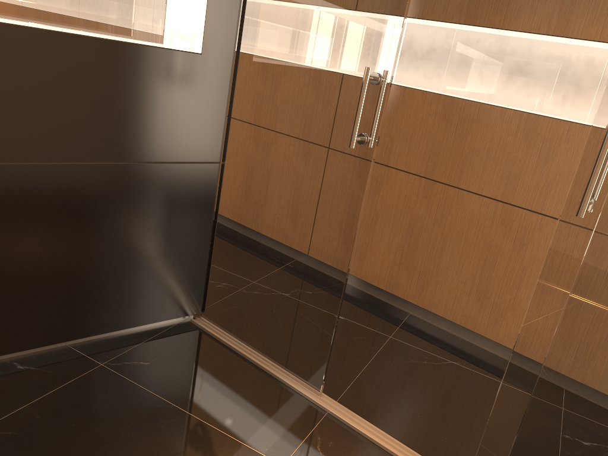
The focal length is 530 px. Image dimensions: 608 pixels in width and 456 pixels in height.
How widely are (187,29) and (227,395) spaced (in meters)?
1.67

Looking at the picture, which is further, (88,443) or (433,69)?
(433,69)

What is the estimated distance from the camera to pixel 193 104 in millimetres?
2499

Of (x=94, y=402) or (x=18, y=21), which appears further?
(x=94, y=402)

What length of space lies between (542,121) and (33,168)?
2520 millimetres

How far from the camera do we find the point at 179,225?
2688 millimetres

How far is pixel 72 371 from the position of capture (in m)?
2.39

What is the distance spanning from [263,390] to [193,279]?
74cm

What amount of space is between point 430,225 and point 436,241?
108 mm

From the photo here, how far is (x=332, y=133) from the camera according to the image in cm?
226

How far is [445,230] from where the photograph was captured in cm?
330

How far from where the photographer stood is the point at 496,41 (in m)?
2.95

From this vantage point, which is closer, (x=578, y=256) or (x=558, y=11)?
(x=578, y=256)

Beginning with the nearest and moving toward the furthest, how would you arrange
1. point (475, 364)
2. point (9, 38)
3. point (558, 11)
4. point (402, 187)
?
point (9, 38) < point (558, 11) < point (475, 364) < point (402, 187)

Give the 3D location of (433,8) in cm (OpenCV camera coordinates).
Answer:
(77, -131, 313)

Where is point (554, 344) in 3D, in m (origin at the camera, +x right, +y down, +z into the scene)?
(0.85, 0.39, 1.79)

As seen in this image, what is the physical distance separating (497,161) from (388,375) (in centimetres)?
137

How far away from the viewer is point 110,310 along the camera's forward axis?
8.53ft

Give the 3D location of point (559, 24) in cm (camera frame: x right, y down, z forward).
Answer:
(133, -106, 274)

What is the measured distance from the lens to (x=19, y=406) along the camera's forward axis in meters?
2.13

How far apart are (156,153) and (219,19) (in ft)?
2.24

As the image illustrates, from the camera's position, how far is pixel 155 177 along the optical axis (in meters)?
2.50

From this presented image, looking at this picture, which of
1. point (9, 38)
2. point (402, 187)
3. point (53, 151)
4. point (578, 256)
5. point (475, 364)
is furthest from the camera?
point (402, 187)
